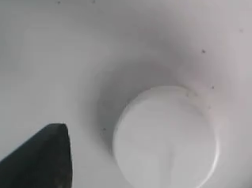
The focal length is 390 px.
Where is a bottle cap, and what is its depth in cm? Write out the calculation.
Position in the image: (166, 141)
Edges: (121, 171), (208, 115)
Apparent span = √((208 - 121)² + (171 - 115)²) = 103 px
True span ≈ 4.1 cm
Distance from the camera = focal length · true span / apparent span = 390 · 4.1 / 103 = 15.5 cm
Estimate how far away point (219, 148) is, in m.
0.15
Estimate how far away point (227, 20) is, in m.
0.15
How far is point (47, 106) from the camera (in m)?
0.16
